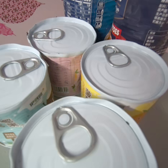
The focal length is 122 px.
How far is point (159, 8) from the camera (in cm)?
10.4
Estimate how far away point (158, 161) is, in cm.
11.9
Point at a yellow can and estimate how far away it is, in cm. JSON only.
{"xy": [124, 76], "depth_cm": 10.2}
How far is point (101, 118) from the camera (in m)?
0.08
